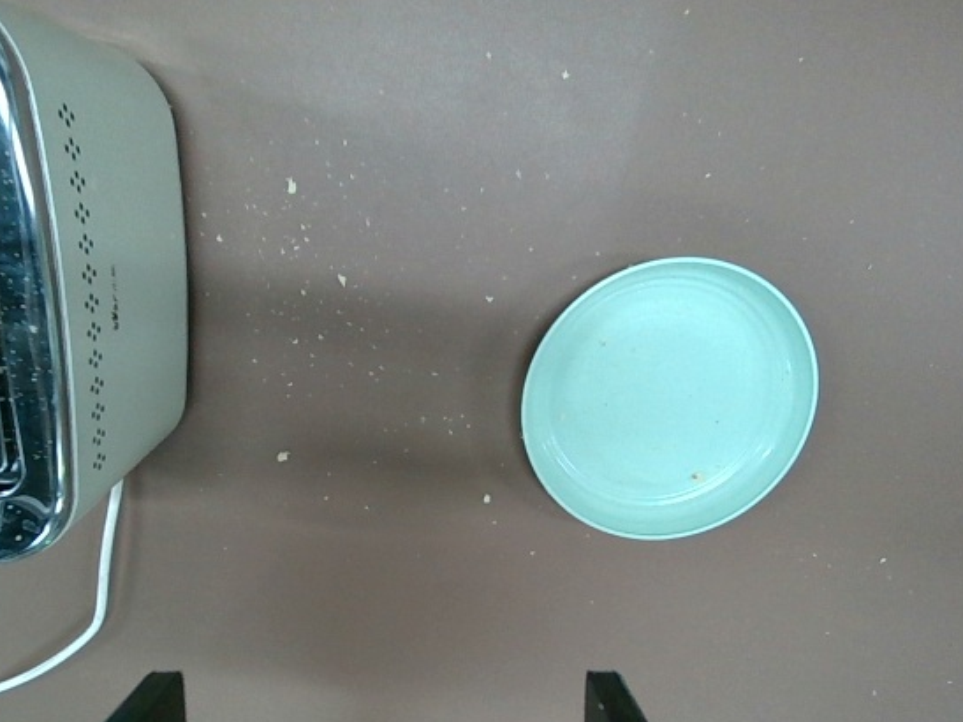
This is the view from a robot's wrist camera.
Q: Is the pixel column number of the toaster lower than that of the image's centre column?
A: yes
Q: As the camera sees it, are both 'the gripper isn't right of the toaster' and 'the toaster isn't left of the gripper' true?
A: no
